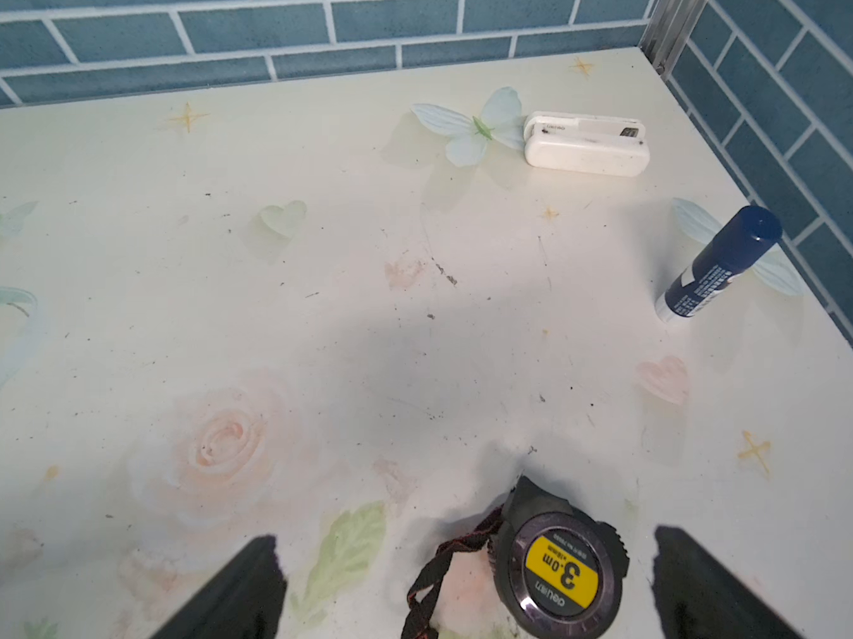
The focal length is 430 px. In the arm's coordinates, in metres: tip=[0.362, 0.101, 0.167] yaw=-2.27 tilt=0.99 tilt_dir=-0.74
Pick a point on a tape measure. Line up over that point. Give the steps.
Tape measure: at (558, 553)
Spot straight below the gripper: (440, 562)
Gap right in the image ≈ 0.056 m
Gap up in the image ≈ 0.004 m
Image right, in the arm's axes = (cos(yaw), sin(yaw)) = (cos(-2.27), sin(-2.27)) = (-0.644, -0.765)
Image up, in the arm's axes = (-sin(yaw), cos(yaw)) = (0.765, -0.644)
Move = gap right * image right + gap up * image up = 0.056 * (-0.644, -0.765) + 0.004 * (0.765, -0.644) = (-0.033, -0.045) m
Goal = tip + move = (0.362, 0.101) + (-0.033, -0.045) = (0.329, 0.056) m
Distance to move = sqrt((-0.033)^2 + (-0.045)^2) = 0.056 m
Already lined up (within 0.02 m)? 0.056 >= 0.02, so no
